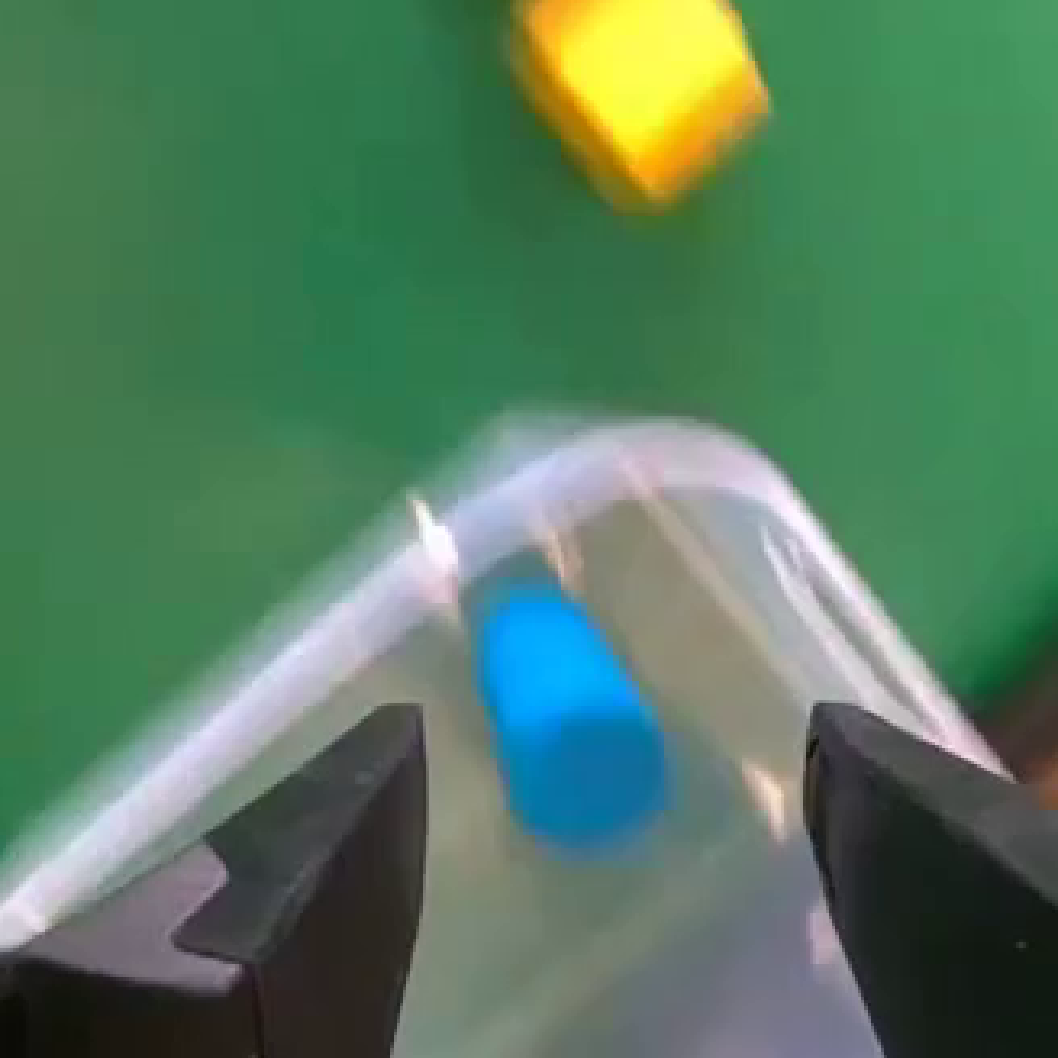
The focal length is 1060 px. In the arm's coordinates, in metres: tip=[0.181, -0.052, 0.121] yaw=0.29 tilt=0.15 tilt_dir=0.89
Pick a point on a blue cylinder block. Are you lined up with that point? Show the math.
Blue cylinder block: pixel (562, 724)
Going straight down, the gripper lands at: (502, 495)
Error right in the picture ~ 0.005 m
Error up in the picture ~ -0.029 m
Picture right, in the arm's axes = (cos(yaw), sin(yaw)) = (cos(0.29), sin(0.29)) = (0.958, 0.286)
Picture up, in the arm's axes = (-sin(yaw), cos(yaw)) = (-0.286, 0.958)
Move = error right * picture right + error up * picture up = 0.005 * (0.958, 0.286) + (-0.029) * (-0.286, 0.958) = (0.013, -0.026) m
Goal = tip + move = (0.181, -0.052) + (0.013, -0.026) = (0.194, -0.078) m
Distance to move = sqrt(0.013**2 + (-0.026)**2) = 0.029 m
Lined up (within 0.02 m)? 0.029 >= 0.02, so no
